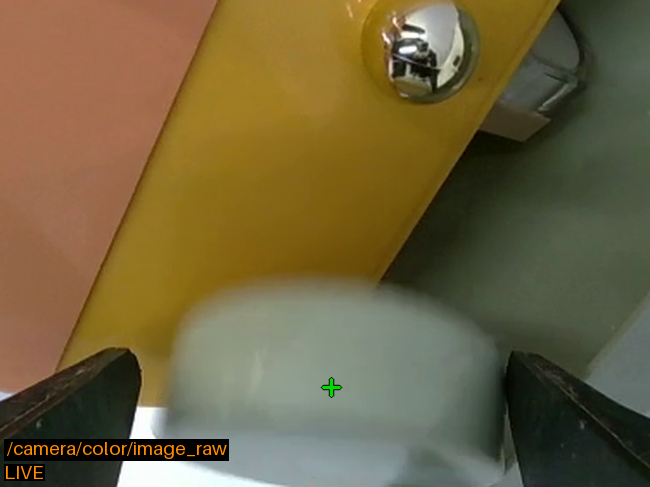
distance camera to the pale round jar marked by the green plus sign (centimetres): 12.6
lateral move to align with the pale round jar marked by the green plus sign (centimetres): 0.3 to the right
